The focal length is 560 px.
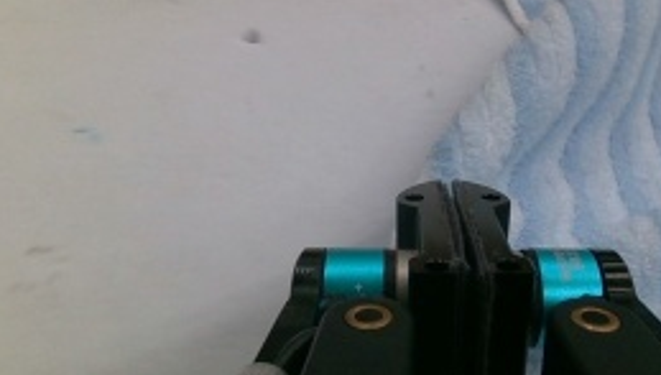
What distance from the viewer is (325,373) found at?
2.43 inches

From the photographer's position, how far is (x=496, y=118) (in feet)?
0.537

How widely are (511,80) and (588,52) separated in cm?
3.2

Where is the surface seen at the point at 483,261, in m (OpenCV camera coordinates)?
(0.023, 0.011, 0.079)

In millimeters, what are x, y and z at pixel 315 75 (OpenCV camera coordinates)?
(-4, -35, 174)

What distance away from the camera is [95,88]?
0.161 m

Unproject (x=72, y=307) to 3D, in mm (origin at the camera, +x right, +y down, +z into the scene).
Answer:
(-53, 25, 122)

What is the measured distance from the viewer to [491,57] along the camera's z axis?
0.620 feet

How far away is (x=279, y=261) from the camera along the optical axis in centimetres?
13.2

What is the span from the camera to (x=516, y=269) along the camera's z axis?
7.7 cm

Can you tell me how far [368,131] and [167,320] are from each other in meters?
0.075

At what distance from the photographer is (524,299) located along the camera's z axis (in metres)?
0.075

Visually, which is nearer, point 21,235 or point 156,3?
point 21,235

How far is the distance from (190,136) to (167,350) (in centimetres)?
6.0

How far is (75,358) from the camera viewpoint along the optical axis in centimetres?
11.5

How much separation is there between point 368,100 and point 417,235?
0.086 m

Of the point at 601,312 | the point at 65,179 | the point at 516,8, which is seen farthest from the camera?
the point at 516,8

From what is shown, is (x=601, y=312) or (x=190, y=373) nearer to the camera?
(x=601, y=312)

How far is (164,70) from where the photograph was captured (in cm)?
16.9

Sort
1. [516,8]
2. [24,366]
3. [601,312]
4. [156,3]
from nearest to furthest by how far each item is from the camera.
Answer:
[601,312] → [24,366] → [156,3] → [516,8]

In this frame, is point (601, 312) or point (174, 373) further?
point (174, 373)

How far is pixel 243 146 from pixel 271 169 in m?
0.011

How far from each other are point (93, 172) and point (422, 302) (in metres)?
0.099
